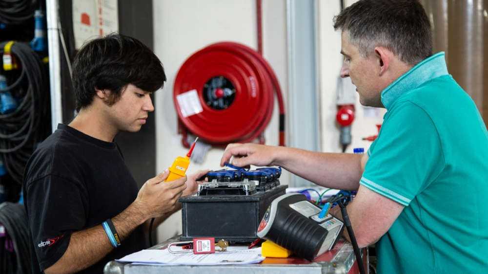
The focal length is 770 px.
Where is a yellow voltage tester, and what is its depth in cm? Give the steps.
Location: (175, 175)
Edges: (150, 244), (196, 137)
Span in the image = sqrt((196 - 150)^2 + (244 - 137)^2) = 116 px
Actual span ≈ 29.0 cm
Distance = focal length * actual span / span in the image = 770 * 29.0 / 116 = 192.5 cm
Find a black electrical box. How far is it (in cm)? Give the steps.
Location: (226, 215)
Edges: (183, 224), (284, 192)
Span in the image = sqrt((284 - 183)^2 + (224 - 192)^2) = 106 px
Actual span ≈ 24.2 cm
Distance = focal length * actual span / span in the image = 770 * 24.2 / 106 = 175.8 cm
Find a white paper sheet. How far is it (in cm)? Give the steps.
Location: (196, 258)
Edges: (117, 260), (263, 257)
Span in the image = sqrt((263 - 117)^2 + (260 - 257)^2) = 146 px
Actual span ≈ 31.5 cm
Distance = focal length * actual span / span in the image = 770 * 31.5 / 146 = 166.1 cm
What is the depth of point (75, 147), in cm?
194.3
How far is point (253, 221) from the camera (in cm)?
174.7
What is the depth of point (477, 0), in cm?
272.5
